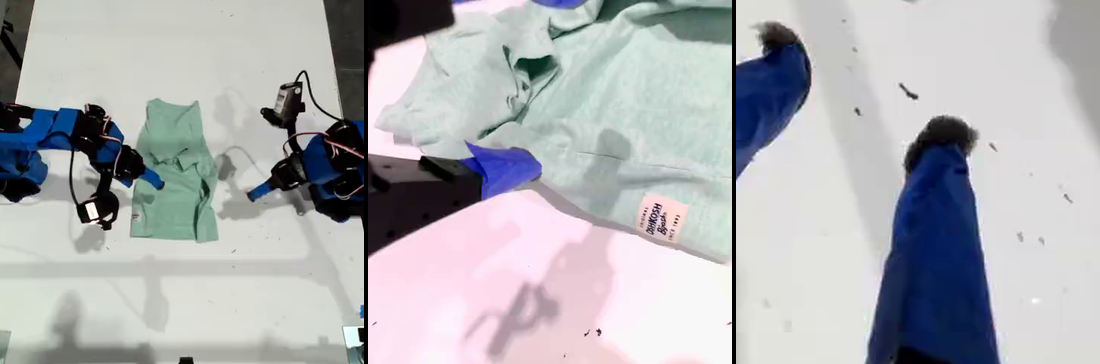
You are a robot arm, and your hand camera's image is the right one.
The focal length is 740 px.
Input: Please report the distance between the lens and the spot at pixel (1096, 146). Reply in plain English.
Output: The picture puts the spot at pixel (1096, 146) at a depth of 25.4 centimeters.
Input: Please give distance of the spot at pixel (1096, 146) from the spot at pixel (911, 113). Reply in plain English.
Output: Between the spot at pixel (1096, 146) and the spot at pixel (911, 113), the distance is 8.0 centimeters.
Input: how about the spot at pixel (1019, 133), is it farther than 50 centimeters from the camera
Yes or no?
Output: No
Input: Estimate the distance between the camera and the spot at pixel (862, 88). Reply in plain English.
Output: Judging by eye, the spot at pixel (862, 88) is 31.2 centimeters from the camera.
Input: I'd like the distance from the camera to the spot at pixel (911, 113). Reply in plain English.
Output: The depth of the spot at pixel (911, 113) is 29.9 centimeters.
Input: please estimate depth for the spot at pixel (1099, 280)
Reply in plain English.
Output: Judging by eye, the spot at pixel (1099, 280) is 26.6 centimeters from the camera.
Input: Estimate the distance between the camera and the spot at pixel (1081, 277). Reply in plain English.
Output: In camera coordinates, the spot at pixel (1081, 277) has a depth of 27.0 centimeters.
